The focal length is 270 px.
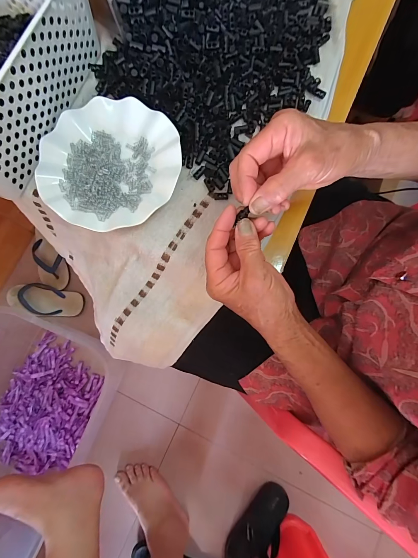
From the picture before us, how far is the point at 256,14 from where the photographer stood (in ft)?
1.238

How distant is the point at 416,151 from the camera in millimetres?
287

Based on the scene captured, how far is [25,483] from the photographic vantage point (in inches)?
16.88

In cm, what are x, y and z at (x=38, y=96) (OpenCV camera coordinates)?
(-20.8, -22.0, 30.5)

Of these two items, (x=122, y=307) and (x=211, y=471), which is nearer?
(x=122, y=307)

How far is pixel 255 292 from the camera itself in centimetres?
25.8

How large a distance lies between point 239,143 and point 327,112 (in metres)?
0.138

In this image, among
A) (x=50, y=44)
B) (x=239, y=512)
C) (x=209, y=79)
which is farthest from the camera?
(x=239, y=512)

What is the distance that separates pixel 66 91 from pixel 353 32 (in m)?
0.562

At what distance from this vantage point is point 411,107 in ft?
2.748

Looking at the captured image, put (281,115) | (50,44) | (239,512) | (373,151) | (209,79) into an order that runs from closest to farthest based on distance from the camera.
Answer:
1. (281,115)
2. (373,151)
3. (50,44)
4. (209,79)
5. (239,512)

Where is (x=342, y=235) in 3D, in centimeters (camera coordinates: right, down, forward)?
(19.6, -6.6, 41.6)

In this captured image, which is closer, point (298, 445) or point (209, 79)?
point (298, 445)

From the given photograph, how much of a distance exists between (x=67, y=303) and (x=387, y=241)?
80.4 centimetres

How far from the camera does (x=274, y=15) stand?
38.4 centimetres

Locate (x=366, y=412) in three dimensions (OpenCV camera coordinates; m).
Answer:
(0.160, 0.137, 0.289)

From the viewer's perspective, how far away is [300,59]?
39.2cm

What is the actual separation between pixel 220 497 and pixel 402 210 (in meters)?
0.802

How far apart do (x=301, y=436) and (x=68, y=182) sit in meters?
0.440

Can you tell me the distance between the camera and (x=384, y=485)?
275 mm

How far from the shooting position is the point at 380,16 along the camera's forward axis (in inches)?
20.55

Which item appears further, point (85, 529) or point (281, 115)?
point (85, 529)

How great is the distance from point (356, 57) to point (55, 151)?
637mm
